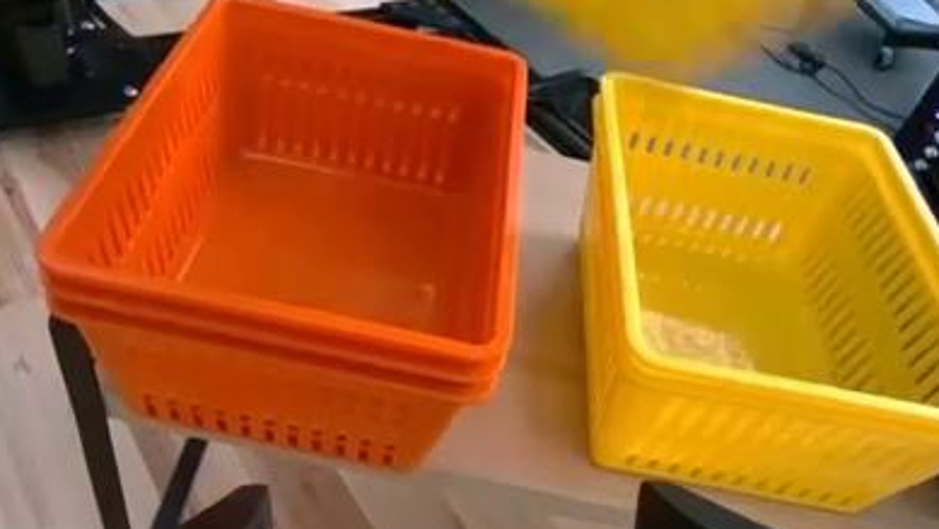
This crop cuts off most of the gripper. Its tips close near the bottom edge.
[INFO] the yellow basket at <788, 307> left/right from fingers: right: 15 centimeters
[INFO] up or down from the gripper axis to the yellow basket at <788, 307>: down
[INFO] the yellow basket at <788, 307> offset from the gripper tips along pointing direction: 21 centimeters
